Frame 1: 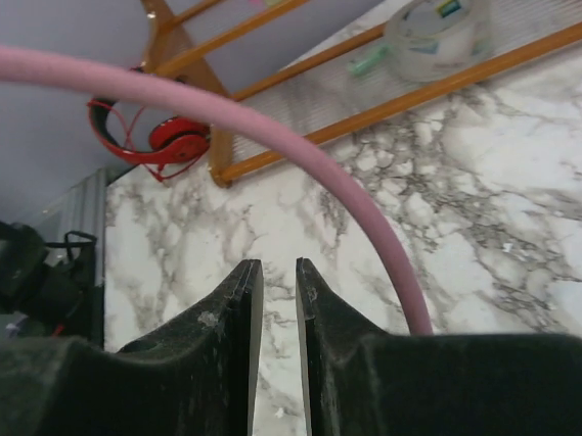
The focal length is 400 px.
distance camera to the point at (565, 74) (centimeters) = 38.8
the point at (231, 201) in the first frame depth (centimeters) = 50.4
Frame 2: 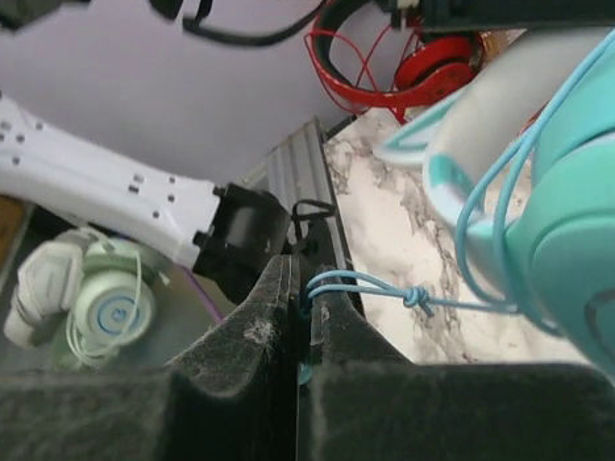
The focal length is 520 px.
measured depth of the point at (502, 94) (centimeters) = 18.6
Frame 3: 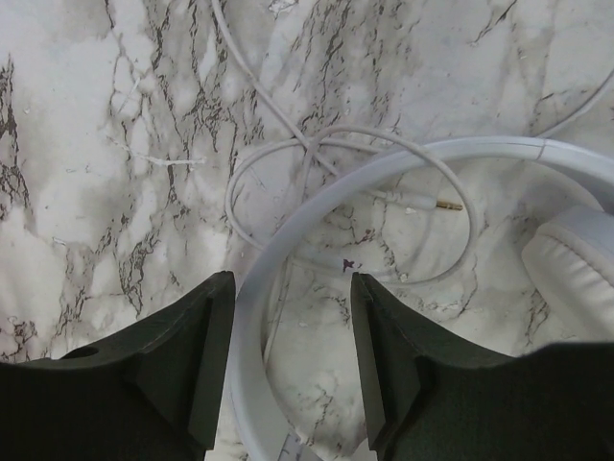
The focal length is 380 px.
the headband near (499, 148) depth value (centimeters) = 12.2
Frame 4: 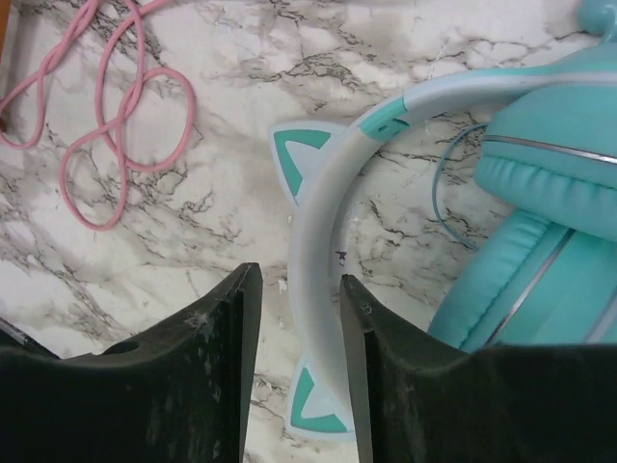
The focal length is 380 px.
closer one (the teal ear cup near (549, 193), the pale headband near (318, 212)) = teal ear cup
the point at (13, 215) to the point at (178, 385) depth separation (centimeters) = 28.7
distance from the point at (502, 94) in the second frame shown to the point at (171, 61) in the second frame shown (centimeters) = 54.4
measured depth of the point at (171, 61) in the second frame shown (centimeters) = 64.5
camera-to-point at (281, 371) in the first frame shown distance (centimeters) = 33.9
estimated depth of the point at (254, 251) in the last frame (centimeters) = 24.6
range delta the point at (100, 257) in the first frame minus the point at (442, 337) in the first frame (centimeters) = 52.9
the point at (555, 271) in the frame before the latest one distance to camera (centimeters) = 13.1
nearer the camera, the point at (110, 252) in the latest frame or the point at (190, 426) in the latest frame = point at (190, 426) in the latest frame
